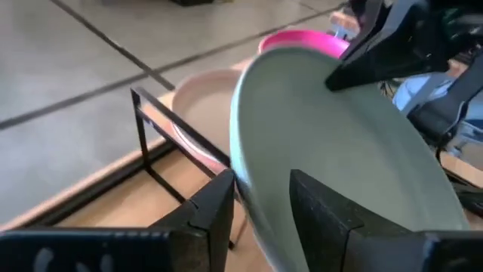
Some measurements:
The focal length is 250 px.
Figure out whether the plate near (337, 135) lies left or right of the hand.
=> Right
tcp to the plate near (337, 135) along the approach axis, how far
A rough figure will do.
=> Approx. 0.08 meters
